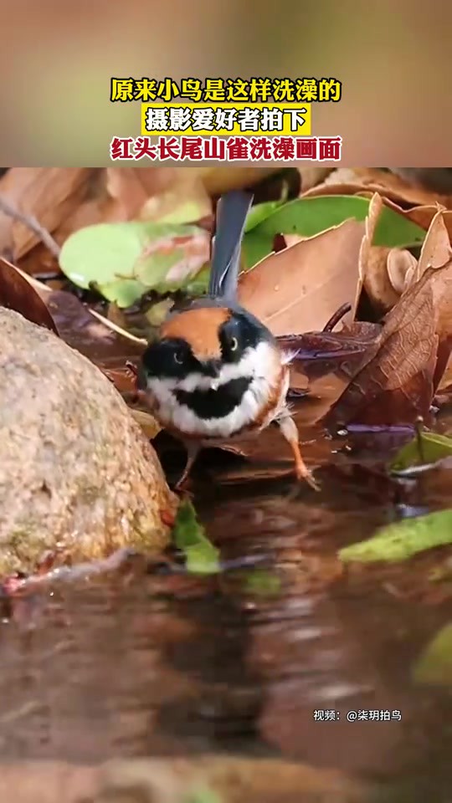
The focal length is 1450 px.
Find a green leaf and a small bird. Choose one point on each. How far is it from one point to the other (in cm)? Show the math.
Green leaf: pixel (324, 220), depth ≈ 37.4 cm
Small bird: pixel (220, 359), depth ≈ 31.8 cm
Gap in the image plane ≈ 4.6 cm
Depth gap = 37.4 − 31.8 = 5.6 cm
Straight-line distance = √(gap in the image plane² + depth gap²) = √(4.6² + 5.6²) = 7.2 cm
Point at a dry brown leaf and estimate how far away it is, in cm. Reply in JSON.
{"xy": [305, 280], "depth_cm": 36.5}
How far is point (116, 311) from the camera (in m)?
0.389
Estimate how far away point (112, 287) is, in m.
0.389
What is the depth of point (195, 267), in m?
0.388
